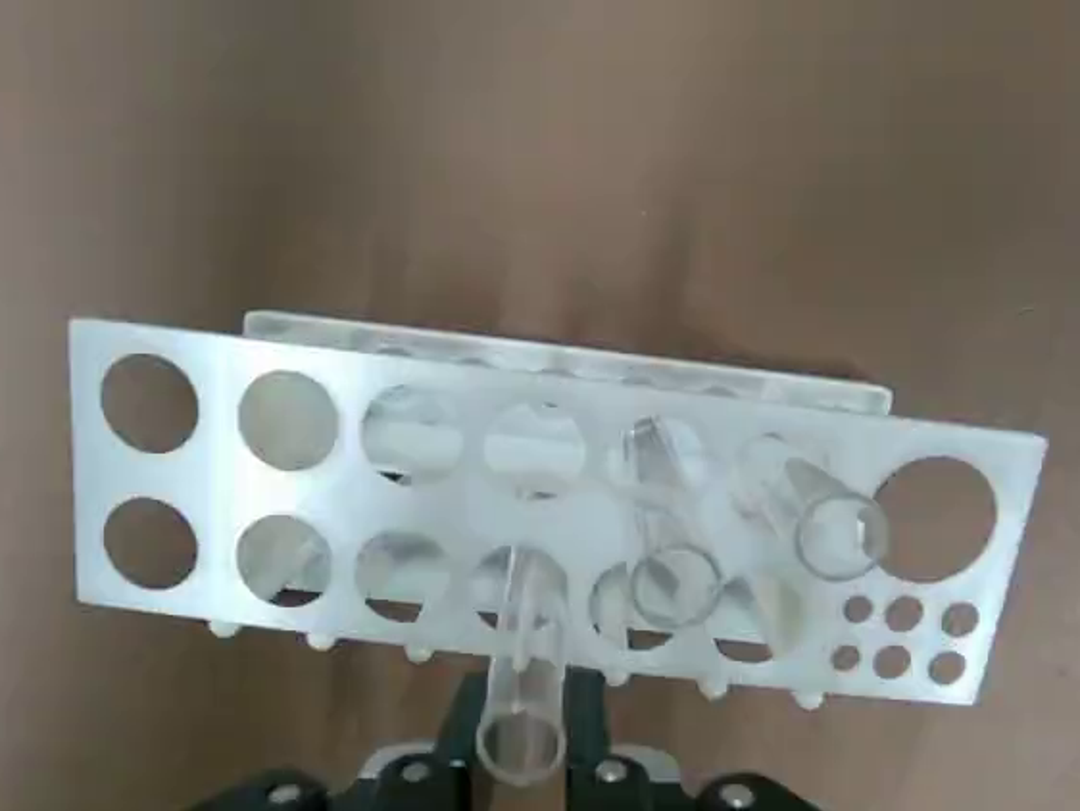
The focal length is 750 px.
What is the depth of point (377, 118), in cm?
24.0
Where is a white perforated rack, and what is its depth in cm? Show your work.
Position in the image: (467, 514)
Edges: (74, 453), (1011, 564)
Span in pixels = √((1011 − 74)² + (564 − 453)²) = 944 px
True span ≈ 21.9 cm
Distance = focal length × true span ÷ span in pixels = 750 × 21.9 ÷ 944 = 17.4 cm
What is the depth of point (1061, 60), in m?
0.232
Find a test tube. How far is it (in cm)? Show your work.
Position in the image: (834, 523)
Edges: (740, 467), (879, 561)
Span in pixels = √((879 − 740)² + (561 − 467)²) = 168 px
True span ≈ 3.6 cm
Distance = focal length × true span ÷ span in pixels = 750 × 3.6 ÷ 168 = 16.1 cm
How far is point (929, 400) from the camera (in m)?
0.259
